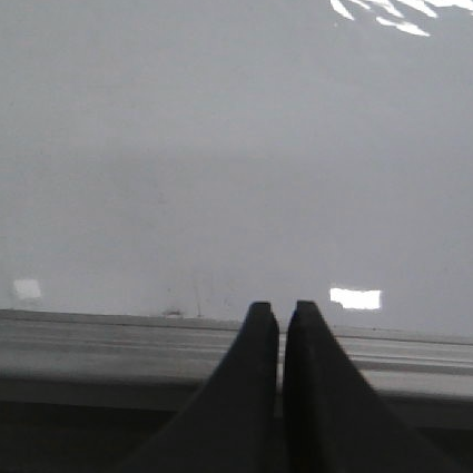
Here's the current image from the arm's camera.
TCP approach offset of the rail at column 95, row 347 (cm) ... 4.2
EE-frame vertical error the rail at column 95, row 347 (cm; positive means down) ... +3.2
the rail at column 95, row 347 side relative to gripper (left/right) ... left
